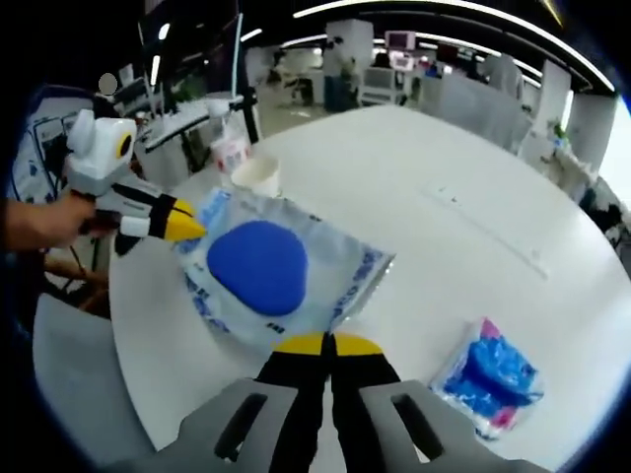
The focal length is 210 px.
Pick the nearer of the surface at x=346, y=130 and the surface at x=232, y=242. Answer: surface at x=232, y=242
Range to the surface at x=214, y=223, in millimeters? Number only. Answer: 206
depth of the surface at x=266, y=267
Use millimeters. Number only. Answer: 161
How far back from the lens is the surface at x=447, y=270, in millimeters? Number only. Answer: 235
